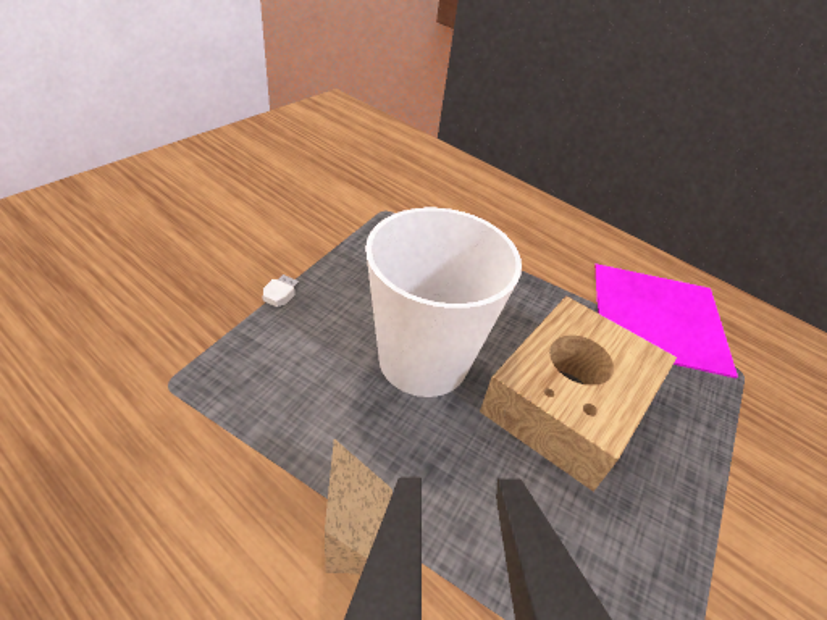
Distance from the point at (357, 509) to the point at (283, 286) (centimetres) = 18
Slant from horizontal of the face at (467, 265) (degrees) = 82
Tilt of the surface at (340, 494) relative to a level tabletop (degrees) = 58
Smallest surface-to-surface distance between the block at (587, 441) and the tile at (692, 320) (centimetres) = 1
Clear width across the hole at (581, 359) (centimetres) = 4
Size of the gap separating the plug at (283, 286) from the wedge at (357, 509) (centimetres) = 14
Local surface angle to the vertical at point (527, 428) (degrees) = 0
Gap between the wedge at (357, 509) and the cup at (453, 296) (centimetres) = 6
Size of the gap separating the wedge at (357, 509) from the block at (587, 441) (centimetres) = 8
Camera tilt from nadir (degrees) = 45
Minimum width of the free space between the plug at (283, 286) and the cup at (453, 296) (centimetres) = 8
